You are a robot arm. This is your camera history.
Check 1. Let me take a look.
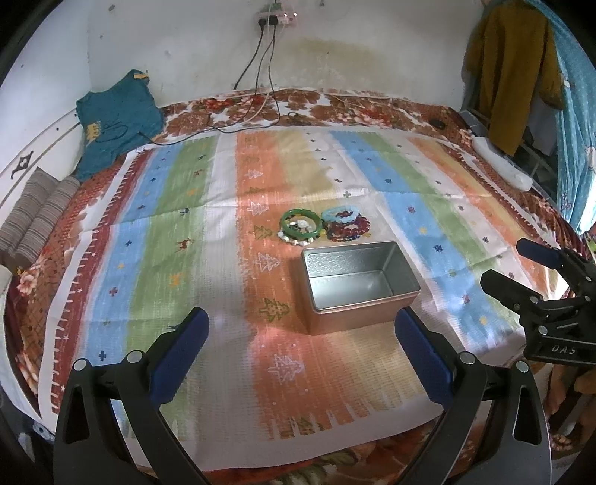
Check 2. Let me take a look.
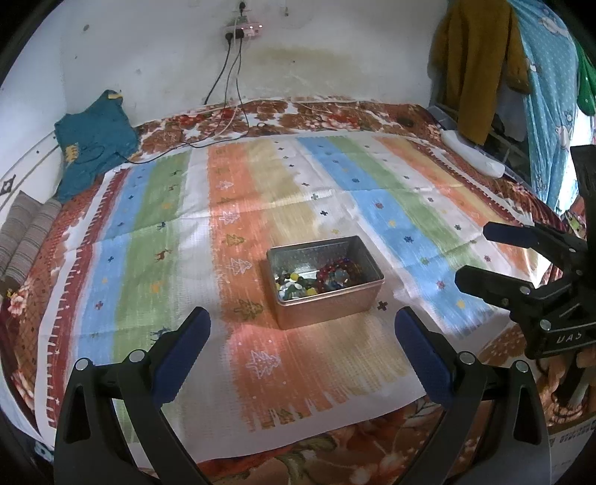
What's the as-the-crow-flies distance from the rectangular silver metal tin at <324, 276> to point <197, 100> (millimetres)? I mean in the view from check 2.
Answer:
1051 mm
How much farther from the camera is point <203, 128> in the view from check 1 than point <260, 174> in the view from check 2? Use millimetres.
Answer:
132 mm
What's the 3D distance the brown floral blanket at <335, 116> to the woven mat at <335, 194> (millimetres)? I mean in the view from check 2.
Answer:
648 mm
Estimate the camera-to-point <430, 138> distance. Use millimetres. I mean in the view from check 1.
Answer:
849 mm
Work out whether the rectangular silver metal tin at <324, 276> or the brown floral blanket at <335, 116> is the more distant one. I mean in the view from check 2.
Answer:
the brown floral blanket
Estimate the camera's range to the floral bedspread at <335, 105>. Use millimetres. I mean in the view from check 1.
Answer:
876 mm
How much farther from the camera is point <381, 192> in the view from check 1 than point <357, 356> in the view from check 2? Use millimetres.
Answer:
246 mm
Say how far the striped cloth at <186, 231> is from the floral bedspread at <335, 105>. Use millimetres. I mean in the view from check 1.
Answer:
858 mm
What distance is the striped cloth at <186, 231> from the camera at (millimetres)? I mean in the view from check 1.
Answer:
384 mm
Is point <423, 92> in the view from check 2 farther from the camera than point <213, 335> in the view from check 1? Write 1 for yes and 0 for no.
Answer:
1
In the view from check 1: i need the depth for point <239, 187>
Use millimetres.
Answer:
486 mm
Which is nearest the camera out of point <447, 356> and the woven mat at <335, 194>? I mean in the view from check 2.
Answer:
point <447, 356>
